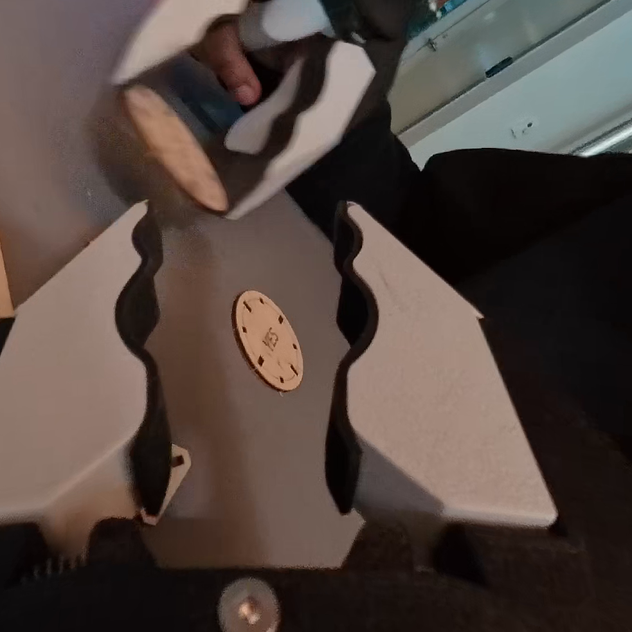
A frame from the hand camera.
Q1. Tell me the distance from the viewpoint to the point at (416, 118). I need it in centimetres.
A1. Approx. 350.6 cm.

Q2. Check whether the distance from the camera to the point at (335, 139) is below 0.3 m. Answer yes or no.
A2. Yes.

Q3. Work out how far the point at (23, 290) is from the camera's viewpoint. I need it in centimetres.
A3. Approx. 14.7 cm.

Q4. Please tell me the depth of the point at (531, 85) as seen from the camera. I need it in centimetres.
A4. Approx. 288.2 cm.

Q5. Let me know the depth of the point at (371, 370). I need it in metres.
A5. Approx. 0.085 m.

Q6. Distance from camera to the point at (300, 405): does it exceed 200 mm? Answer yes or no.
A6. Yes.

